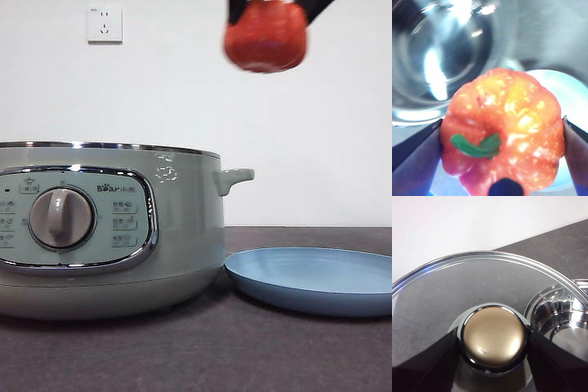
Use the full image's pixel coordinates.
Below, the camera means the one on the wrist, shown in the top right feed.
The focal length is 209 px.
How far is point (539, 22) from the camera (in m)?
0.39
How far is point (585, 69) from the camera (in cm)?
37.7
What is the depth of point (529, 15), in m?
0.39
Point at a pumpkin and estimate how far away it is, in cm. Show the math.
Pixel: (504, 131)
Edges: (441, 131), (562, 131)
Span in pixels = 562 - 441 = 121 px
Physical span: about 6.7 cm
Distance from the camera = focal length * physical span / span in pixels = 209 * 6.7 / 121 = 11.6 cm
